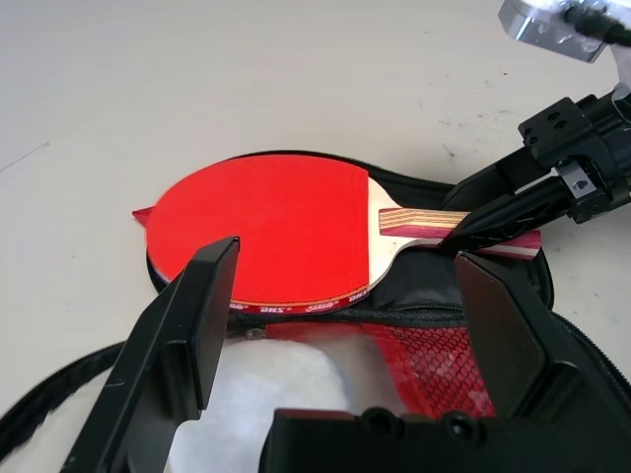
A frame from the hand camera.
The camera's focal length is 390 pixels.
- point (607, 202) depth estimate: 20.4 cm
- estimated depth of point (103, 436): 5.9 cm
- point (451, 178) distance to camera: 31.4 cm
- range to point (344, 178): 28.5 cm
- point (368, 193) camera distance: 27.5 cm
